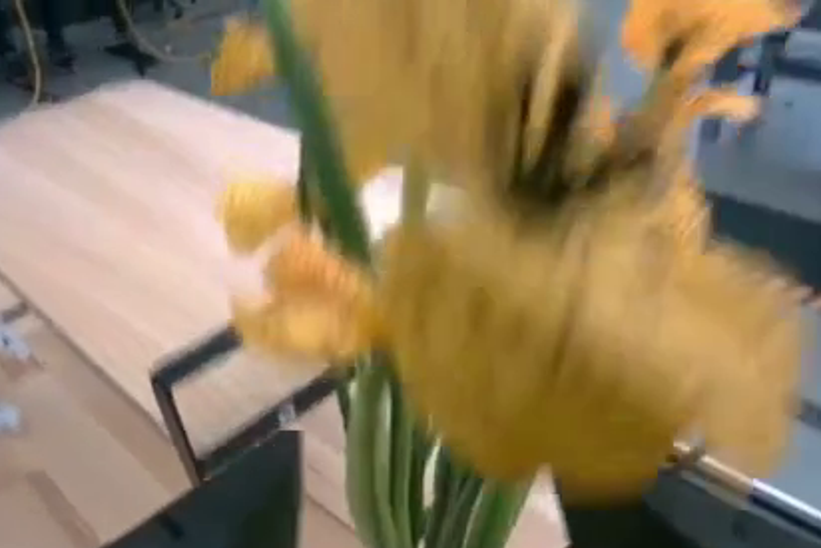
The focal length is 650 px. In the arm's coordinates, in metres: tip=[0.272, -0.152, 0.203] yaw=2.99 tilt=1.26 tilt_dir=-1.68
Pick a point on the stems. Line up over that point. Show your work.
Stems: pixel (407, 501)
Spot straight below the gripper: (450, 506)
Error right in the picture ≈ -0.008 m
Error up in the picture ≈ 0.002 m
Picture right, in the arm's axes = (cos(yaw), sin(yaw)) = (cos(2.99), sin(2.99)) = (-0.989, 0.151)
Picture up, in the arm's axes = (-sin(yaw), cos(yaw)) = (-0.151, -0.989)
Move = error right · picture right + error up · picture up = -0.008 · (-0.989, 0.151) + 0.002 · (-0.151, -0.989) = (0.008, -0.003) m
Goal = tip + move = (0.272, -0.152) + (0.008, -0.003) = (0.280, -0.155) m
Distance to move = √(0.008² + (-0.003)²) = 0.009 m
Lined up to begin with (within 0.02 m)? 0.009 < 0.02, so yes
